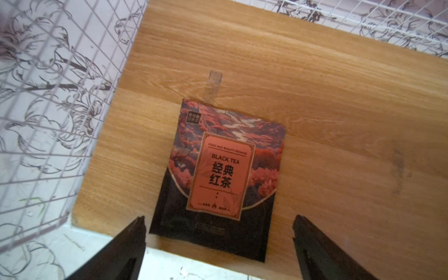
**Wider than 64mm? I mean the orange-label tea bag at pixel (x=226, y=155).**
nope

